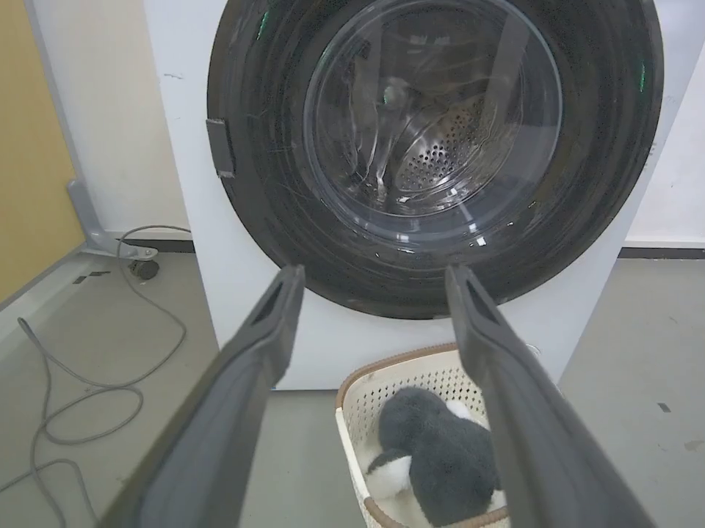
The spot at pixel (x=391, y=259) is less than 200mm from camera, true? No.
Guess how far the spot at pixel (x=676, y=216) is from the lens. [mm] 1021mm.
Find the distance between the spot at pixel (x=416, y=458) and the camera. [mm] 484mm.
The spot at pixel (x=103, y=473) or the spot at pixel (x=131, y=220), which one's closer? The spot at pixel (x=103, y=473).
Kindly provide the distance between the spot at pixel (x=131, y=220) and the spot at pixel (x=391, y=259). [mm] 933mm.
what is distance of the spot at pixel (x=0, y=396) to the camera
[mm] 705mm.
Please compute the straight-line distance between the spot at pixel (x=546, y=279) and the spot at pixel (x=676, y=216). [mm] 941mm.
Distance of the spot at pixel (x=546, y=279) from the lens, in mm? 477mm.
